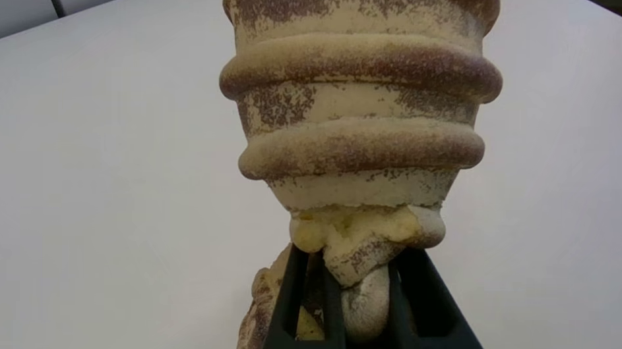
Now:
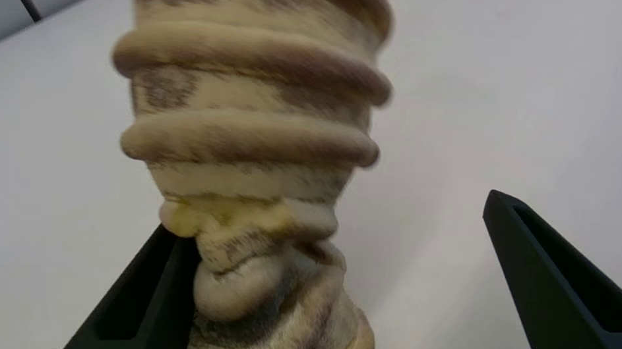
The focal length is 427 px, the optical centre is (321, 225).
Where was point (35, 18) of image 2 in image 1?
[60, 14]
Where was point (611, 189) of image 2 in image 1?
[566, 233]
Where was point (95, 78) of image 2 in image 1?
[116, 79]
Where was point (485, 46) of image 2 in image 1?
hidden
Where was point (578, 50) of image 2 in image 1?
[549, 110]
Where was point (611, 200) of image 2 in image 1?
[566, 242]
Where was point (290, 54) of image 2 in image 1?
moved
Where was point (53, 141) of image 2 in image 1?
[74, 134]
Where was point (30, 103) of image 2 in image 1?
[51, 94]
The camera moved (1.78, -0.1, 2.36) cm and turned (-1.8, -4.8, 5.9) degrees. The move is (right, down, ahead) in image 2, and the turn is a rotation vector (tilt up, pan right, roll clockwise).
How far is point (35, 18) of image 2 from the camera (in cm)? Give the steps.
In image 1: (60, 14)
Lens distortion: small
Corrected for the turn = (60, 14) rotated by (1.8, 4.8, -5.9) degrees = (84, 33)
Parallax in x = 84 - 35 = 49 px
Pixels from centre = 84 - 321 = -237 px
Depth = (focal length * move right - pixels from centre * move ahead) / parallax = (427 * 1.78 - (-237) * 2.36) / 49 = (760.06 - (-559.32)) / 49 = 1319.38 / 49 = 26.9 cm
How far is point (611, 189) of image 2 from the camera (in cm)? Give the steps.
In image 1: (566, 233)
Lens distortion: small
Corrected for the turn = (566, 233) rotated by (1.8, 4.8, -5.9) degrees = (615, 191)
Parallax in x = 615 - 611 = 4 px, too small to triangulate
Depth ≈ 19.6 cm
